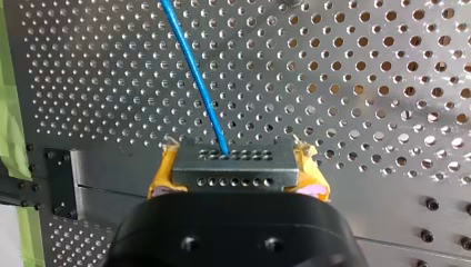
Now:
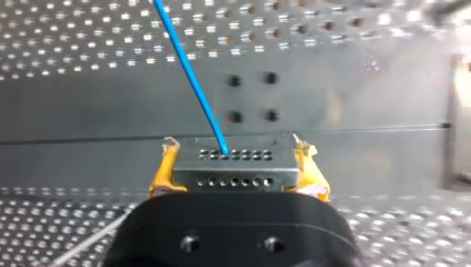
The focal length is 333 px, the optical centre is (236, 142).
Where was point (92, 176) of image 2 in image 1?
hidden
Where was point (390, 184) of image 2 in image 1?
out of view
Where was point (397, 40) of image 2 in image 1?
out of view
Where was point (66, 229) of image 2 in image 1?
out of view
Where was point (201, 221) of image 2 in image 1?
on the gripper
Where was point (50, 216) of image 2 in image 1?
out of view
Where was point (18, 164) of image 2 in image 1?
hidden
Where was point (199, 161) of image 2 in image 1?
moved
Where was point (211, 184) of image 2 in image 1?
moved
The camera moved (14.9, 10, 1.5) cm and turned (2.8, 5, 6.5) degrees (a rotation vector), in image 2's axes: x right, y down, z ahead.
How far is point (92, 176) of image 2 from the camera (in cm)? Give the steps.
In image 1: hidden, so can't triangulate
Estimated depth ≈ 34.8 cm
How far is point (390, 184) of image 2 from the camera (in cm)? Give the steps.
In image 1: out of view, so can't triangulate
Estimated depth ≈ 28.2 cm
